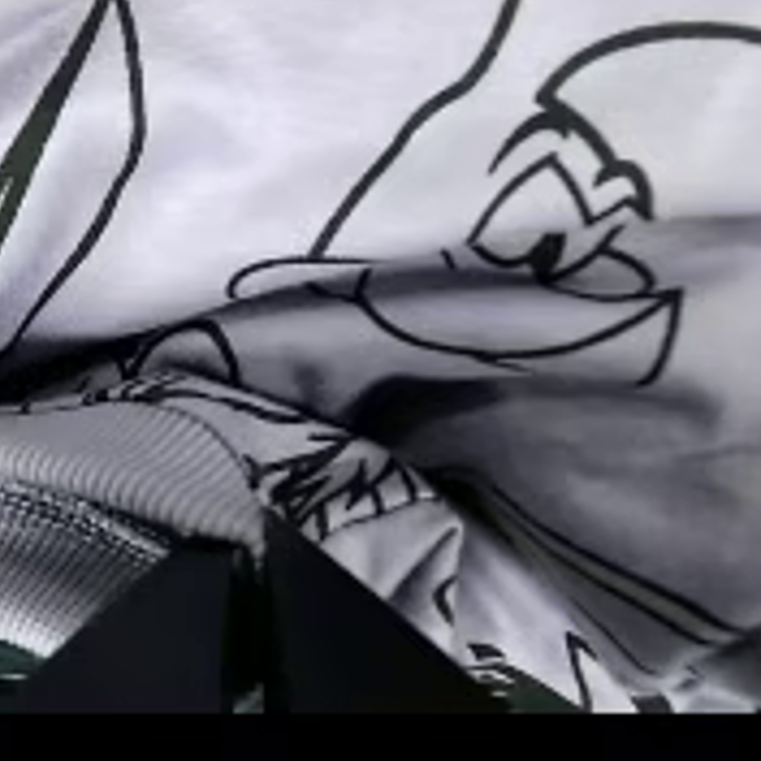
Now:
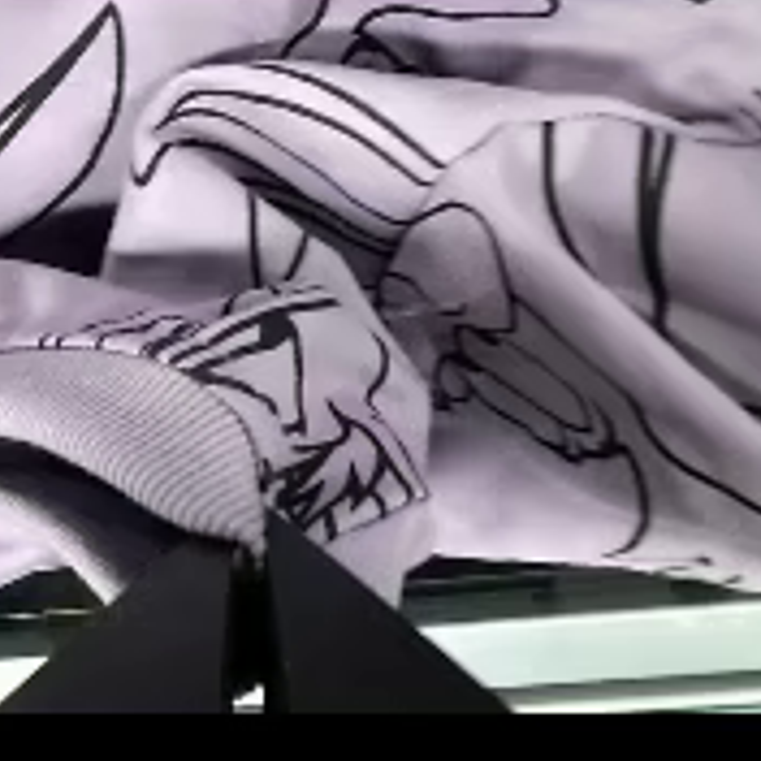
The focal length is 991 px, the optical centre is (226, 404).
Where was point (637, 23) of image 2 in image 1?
[336, 52]
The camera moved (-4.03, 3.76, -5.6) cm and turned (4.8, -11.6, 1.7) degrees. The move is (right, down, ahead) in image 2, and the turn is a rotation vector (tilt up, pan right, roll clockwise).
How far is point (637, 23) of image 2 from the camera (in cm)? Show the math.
Same point in image 1: (336, 52)
Lens distortion: small
Without the rotation = (336, 52) rotated by (-4.8, 11.6, -1.7) degrees = (531, 124)
Disparity in x = 531 - 637 = -106 px
Pixels from centre = 531 - 226 = 305 px
Depth = (focal length × move right - pixels from centre × move ahead) / disparity = (991 × (-4.03) - 305 × (-5.6)) / (-106) = (-3993.73 - (-1708)) / (-106) = -2285.73 / (-106) = 21.6 cm
